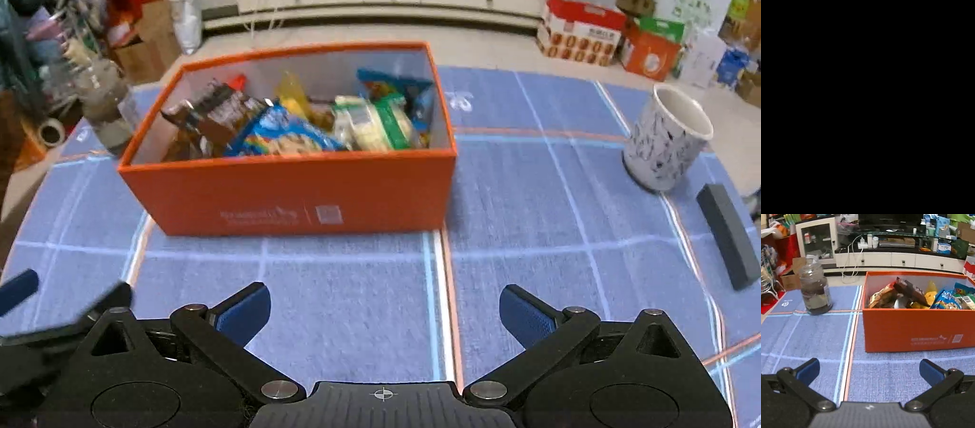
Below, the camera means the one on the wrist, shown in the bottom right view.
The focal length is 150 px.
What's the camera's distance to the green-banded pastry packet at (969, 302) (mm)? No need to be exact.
Approx. 269 mm

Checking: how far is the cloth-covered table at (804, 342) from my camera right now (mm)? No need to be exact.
Approx. 336 mm

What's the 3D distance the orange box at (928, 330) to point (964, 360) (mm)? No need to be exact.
Approx. 116 mm

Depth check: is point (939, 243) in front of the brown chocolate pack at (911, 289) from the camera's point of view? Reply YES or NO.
NO

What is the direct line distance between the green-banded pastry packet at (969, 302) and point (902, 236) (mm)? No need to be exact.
Approx. 1457 mm

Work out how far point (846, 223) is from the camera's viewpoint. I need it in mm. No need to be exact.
Approx. 1358 mm

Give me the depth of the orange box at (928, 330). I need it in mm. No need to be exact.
Approx. 259 mm

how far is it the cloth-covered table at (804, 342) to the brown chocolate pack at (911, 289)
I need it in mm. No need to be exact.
Approx. 260 mm

